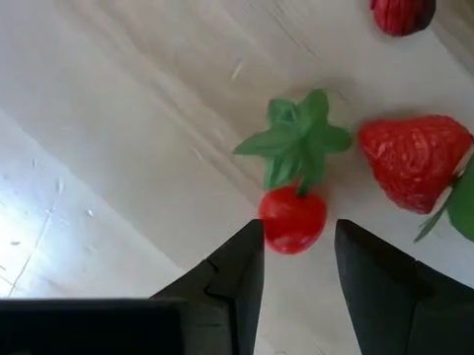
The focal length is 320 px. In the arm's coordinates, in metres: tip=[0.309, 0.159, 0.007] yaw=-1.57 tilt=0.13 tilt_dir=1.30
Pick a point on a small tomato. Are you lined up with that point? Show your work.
Small tomato: at (292, 219)
Where the gripper would land: (307, 231)
Offset right in the image: about -0.005 m
Offset up in the image: about 0.004 m
Image right, in the arm's axes = (cos(yaw), sin(yaw)) = (cos(-1.57), sin(-1.57)) = (0.001, -1.000)
Image up, in the arm's axes = (-sin(yaw), cos(yaw)) = (1.000, 0.001)
Move = offset right * image right + offset up * image up = -0.005 * (0.001, -1.000) + 0.004 * (1.000, 0.001) = (0.004, 0.005) m
New position = tip + move = (0.309, 0.159) + (0.004, 0.005) = (0.313, 0.164) m
Distance to move = sqrt(0.004^2 + 0.005^2) = 0.006 m
Lined up (within 0.02 m)? 0.006 < 0.02, so yes
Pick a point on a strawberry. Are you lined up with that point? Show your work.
Strawberry: at (418, 161)
Where the gripper would land: (307, 231)
Offset right in the image: about 0.033 m
Offset up in the image: about 0.028 m
Image right, in the arm's axes = (cos(yaw), sin(yaw)) = (cos(-1.57), sin(-1.57)) = (0.001, -1.000)
Image up, in the arm's axes = (-sin(yaw), cos(yaw)) = (1.000, 0.001)
Move = offset right * image right + offset up * image up = 0.033 * (0.001, -1.000) + 0.028 * (1.000, 0.001) = (0.028, -0.033) m
New position = tip + move = (0.309, 0.159) + (0.028, -0.033) = (0.337, 0.126) m
Distance to move = sqrt(0.028^2 + (-0.033)^2) = 0.043 m
Lined up (within 0.02 m)? 0.043 >= 0.02, so no
